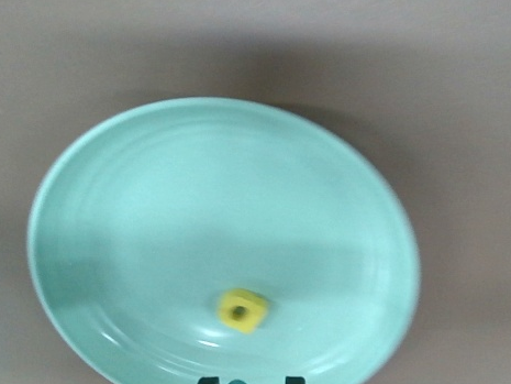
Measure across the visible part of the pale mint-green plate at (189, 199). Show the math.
True size: about 19.2 cm
Opposite edges: (29, 257), (415, 248)
Size in the image = sqrt((415 - 29)^2 + (257 - 248)^2) = 386 px
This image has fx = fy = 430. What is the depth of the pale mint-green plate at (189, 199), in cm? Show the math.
Distance = focal length * true size / size in the image = 430 * 19.2 / 386 = 21.4 cm
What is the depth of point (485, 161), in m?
0.21
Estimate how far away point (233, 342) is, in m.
0.27
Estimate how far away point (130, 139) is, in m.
0.20
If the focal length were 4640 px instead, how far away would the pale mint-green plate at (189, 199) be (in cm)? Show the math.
Distance = focal length * true size / size in the image = 4640 * 19.2 / 386 = 230.8 cm
